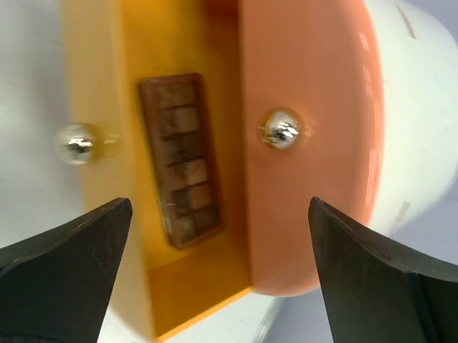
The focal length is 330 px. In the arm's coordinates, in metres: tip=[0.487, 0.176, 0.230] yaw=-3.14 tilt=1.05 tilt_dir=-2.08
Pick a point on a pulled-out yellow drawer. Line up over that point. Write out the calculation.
Pulled-out yellow drawer: at (132, 47)
Where the gripper would land: (82, 179)
Error right in the picture ~ 0.002 m
Error up in the picture ~ 0.097 m
Picture right, in the arm's axes = (cos(yaw), sin(yaw)) = (cos(-3.14), sin(-3.14)) = (-1.000, -0.002)
Picture up, in the arm's axes = (-sin(yaw), cos(yaw)) = (0.002, -1.000)
Move = error right * picture right + error up * picture up = 0.002 * (-1.000, -0.002) + 0.097 * (0.002, -1.000) = (-0.002, -0.097) m
Target = tip + move = (0.487, 0.176) + (-0.002, -0.097) = (0.485, 0.079) m
Distance to move = sqrt((-0.002)**2 + (-0.097)**2) = 0.097 m
Lined up already (within 0.02 m)? 0.097 >= 0.02, so no
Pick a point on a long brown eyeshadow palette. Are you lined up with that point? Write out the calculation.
Long brown eyeshadow palette: at (180, 160)
Where the gripper would land: (82, 179)
Error right in the picture ~ 0.042 m
Error up in the picture ~ 0.019 m
Picture right, in the arm's axes = (cos(yaw), sin(yaw)) = (cos(-3.14), sin(-3.14)) = (-1.000, -0.002)
Picture up, in the arm's axes = (-sin(yaw), cos(yaw)) = (0.002, -1.000)
Move = error right * picture right + error up * picture up = 0.042 * (-1.000, -0.002) + 0.019 * (0.002, -1.000) = (-0.042, -0.019) m
Target = tip + move = (0.487, 0.176) + (-0.042, -0.019) = (0.445, 0.157) m
Distance to move = sqrt((-0.042)**2 + (-0.019)**2) = 0.046 m
Lined up (within 0.02 m)? 0.046 >= 0.02, so no
